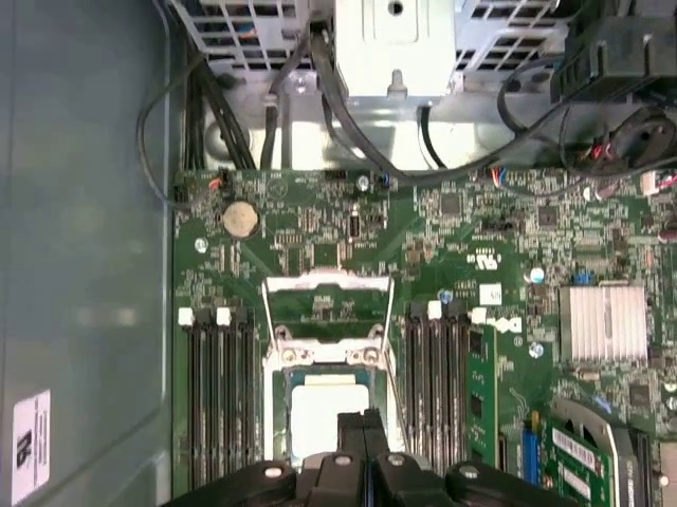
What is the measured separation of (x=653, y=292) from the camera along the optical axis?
0.809 feet

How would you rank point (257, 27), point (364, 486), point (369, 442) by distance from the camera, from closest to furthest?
point (364, 486) → point (369, 442) → point (257, 27)

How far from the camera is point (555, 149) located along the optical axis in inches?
9.84

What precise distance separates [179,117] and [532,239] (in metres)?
0.225

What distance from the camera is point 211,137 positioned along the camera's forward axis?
263 mm

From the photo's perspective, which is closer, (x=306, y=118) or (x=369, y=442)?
(x=369, y=442)

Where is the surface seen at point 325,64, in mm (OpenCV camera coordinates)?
(-5, -82, 177)

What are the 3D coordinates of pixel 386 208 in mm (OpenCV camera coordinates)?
(30, -29, 247)

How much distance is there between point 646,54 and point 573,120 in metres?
0.079

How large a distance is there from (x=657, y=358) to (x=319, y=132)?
243 millimetres

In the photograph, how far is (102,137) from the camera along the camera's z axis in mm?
173

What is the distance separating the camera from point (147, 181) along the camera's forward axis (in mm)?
216

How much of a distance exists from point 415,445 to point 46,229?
0.208 m

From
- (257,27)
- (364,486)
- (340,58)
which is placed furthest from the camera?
(257,27)

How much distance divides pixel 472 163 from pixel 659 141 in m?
0.112

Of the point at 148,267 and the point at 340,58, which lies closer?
the point at 340,58

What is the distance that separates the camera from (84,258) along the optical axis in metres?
0.160

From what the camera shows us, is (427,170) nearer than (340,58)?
No

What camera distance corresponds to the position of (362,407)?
231 mm

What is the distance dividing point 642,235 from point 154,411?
0.296 m

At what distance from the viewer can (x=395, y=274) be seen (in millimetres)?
245

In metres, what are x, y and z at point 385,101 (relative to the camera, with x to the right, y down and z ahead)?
(0.020, -0.065, 0.174)

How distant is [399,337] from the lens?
242 millimetres
